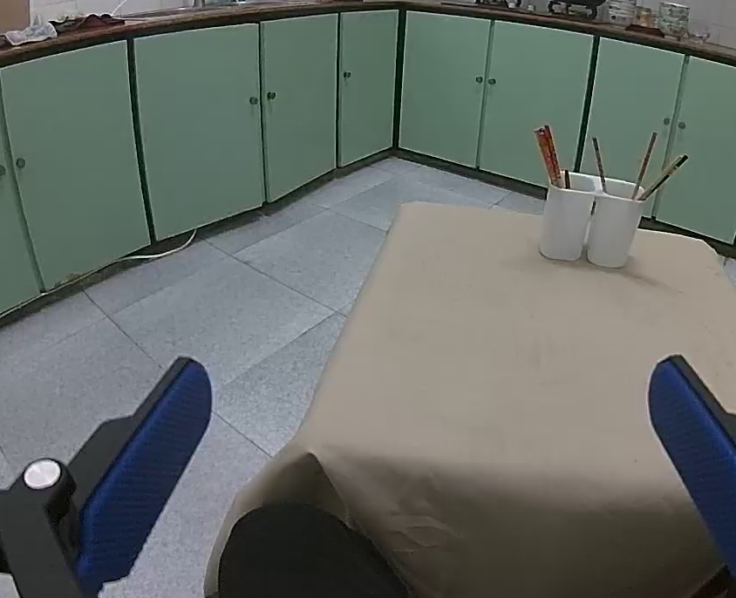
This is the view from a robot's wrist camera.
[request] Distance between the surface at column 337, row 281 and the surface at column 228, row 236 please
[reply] My estimate is 0.51 m.
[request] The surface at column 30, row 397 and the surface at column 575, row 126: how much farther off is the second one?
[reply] It's 0.82 m farther away.
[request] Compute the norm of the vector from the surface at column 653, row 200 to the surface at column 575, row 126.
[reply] I get 0.45 m.
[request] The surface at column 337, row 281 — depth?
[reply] The camera is 1.70 m from the surface at column 337, row 281.
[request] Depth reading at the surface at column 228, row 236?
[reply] Its depth is about 1.94 m.
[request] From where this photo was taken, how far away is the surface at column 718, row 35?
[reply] It's about 1.83 m away.
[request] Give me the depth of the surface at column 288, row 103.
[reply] About 1.94 m.
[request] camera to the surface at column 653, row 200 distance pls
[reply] The depth is 1.92 m.
